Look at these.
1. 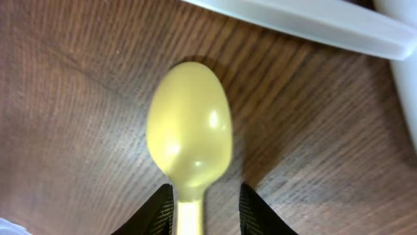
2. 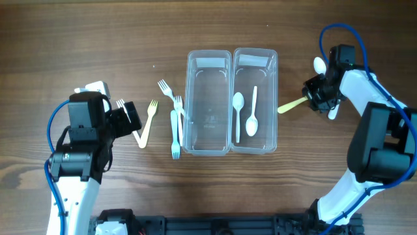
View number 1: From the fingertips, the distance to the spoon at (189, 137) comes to 3 centimeters.
